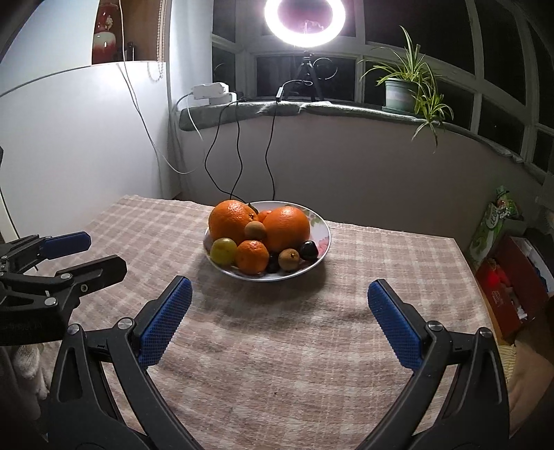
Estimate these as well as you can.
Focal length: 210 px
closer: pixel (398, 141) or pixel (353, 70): Pixel (398, 141).
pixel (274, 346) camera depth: 7 inches.
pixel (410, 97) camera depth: 18 inches.
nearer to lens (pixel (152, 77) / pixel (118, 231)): Pixel (118, 231).
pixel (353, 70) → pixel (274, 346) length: 55 inches.
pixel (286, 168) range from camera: 25 inches.
